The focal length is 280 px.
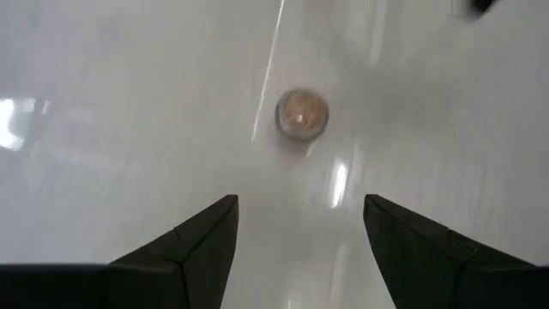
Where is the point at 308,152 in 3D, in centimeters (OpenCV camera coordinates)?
(2.8, -0.5, 24.6)

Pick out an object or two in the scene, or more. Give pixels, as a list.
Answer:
- jar [301, 115]

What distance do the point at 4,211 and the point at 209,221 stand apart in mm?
291

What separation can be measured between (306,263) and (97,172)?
0.675 feet

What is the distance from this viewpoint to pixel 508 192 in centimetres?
23.4

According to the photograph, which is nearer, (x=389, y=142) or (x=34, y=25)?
(x=389, y=142)

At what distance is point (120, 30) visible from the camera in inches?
10.42

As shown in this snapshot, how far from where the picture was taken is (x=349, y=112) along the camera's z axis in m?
0.247

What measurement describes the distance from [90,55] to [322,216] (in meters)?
0.266

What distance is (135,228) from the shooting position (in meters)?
0.247

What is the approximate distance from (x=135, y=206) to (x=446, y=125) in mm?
286

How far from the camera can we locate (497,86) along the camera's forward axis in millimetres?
243

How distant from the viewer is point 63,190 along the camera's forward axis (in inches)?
9.96

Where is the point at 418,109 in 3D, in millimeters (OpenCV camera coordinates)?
(125, -43, 245)

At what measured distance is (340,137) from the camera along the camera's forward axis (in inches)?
9.67

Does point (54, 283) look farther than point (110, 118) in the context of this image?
No

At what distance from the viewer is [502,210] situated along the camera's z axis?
9.19 inches

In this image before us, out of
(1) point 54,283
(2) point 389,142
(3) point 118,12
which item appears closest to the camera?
(1) point 54,283
